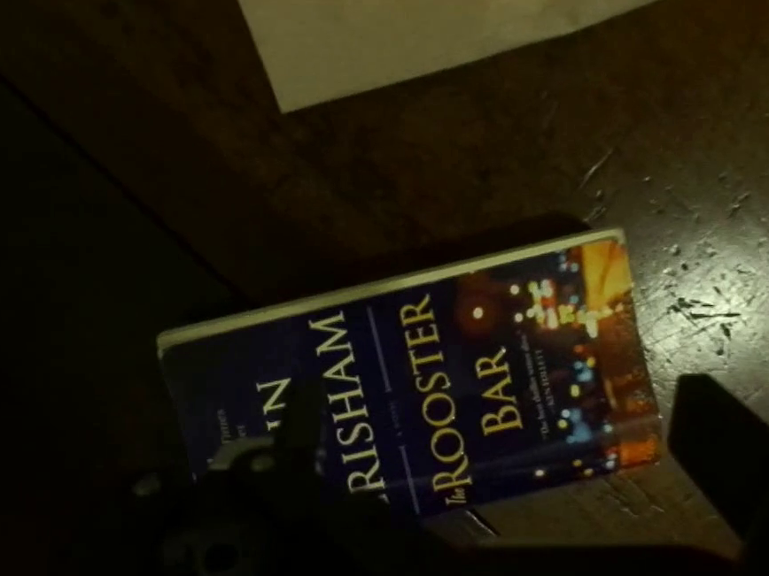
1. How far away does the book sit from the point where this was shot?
approx. 26.1 cm
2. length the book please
approx. 18.8 cm
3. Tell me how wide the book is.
approx. 9.9 cm
